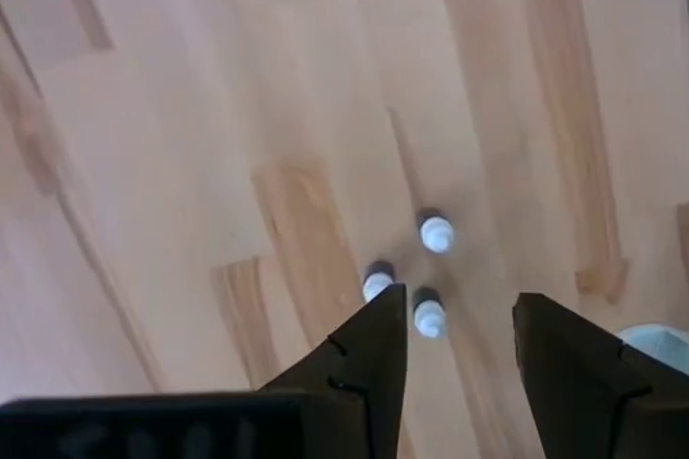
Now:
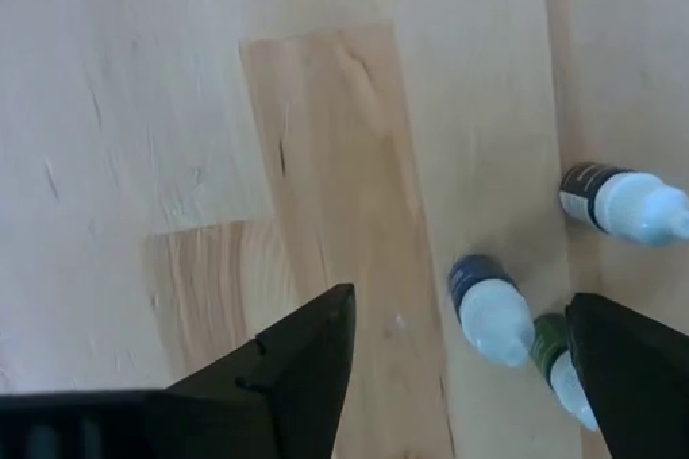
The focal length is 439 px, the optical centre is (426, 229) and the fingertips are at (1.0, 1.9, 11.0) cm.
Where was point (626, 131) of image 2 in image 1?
[445, 189]
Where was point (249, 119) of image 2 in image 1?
[256, 209]
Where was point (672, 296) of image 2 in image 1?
[486, 270]
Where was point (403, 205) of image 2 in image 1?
[337, 241]
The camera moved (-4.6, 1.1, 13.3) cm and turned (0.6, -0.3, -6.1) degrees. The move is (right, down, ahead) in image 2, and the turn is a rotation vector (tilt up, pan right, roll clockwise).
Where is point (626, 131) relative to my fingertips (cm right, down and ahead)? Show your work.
Same point in image 1: (445, 189)
Lens distortion: small
Without the rotation = (445, 189) rotated by (-0.6, 0.3, 6.1) degrees = (451, 196)
Disparity in x = 451 - 626 = -175 px
Pixels from centre = 451 - 426 = 25 px
Depth = (focal length * move right - pixels from centre * move ahead) / disparity = (439 * (-4.6) - 25 * 13.3) / (-175) = (-2019.4 - 332.5) / (-175) = -2351.9 / (-175) = 13.4 cm
Right of the camera = (x - centre x) * depth / focal length = (626 - 426) * 13.4 / 439 = 6.1 cm
Down from the camera = (y - centre y) * depth / focal length = (131 - 229) * 13.4 / 439 = -3.0 cm
From the fingertips = (right, down, depth) - fingertips = (6.1, -3.0, 13.4) - (1.0, 1.9, 11.0) = (5.1, -4.9, 2.4) cm
Is that point where the fingertips would close? no
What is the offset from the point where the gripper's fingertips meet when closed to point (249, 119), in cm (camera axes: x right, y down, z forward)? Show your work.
Same point in image 1: (256, 209)
Lens distortion: small
Without the rotation = (256, 209) rotated by (-0.6, 0.3, 6.1) degrees = (262, 196)
Disparity in y = 196 - 119 = 77 px
Pixels from centre = 196 - 229 = -33 px
Depth = (focal length * move down - pixels from centre * move ahead) / disparity = (439 * 1.1 - (-33) * 13.3) / 77 = (482.9 - (-438.9)) / 77 = 921.8 / 77 = 12.0 cm
Right of the camera = (x - centre x) * depth / focal length = (249 - 426) * 12.0 / 439 = -4.8 cm
Down from the camera = (y - centre y) * depth / focal length = (119 - 229) * 12.0 / 439 = -3.0 cm
From the fingertips = (right, down, depth) - fingertips = (-4.8, -3.0, 12.0) - (1.0, 1.9, 11.0) = (-5.8, -4.9, 1.0) cm
Is that point where the fingertips would close? no
